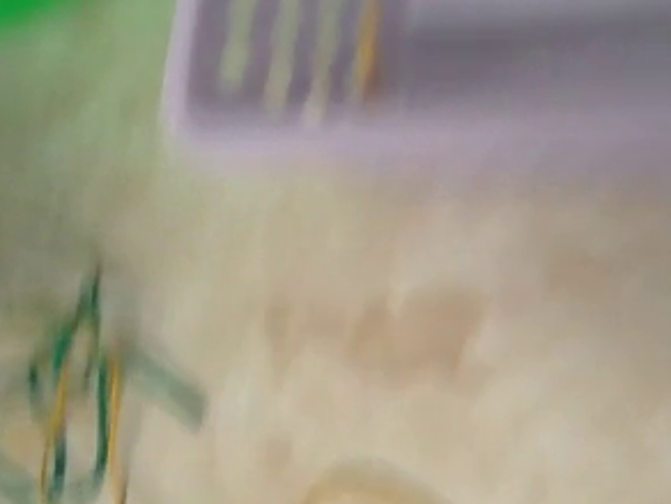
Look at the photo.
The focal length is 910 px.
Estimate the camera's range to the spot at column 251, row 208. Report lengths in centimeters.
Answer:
Depth: 29.7 centimeters.
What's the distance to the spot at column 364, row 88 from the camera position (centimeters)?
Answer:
25.6 centimeters.
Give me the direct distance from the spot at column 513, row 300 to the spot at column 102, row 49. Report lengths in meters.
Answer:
It comes to 0.205 meters.
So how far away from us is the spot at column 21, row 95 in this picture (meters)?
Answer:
It's roughly 0.386 meters from the lens.
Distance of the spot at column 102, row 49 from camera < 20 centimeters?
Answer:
No.
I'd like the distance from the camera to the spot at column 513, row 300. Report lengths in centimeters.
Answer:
Looks like 23.7 centimeters.
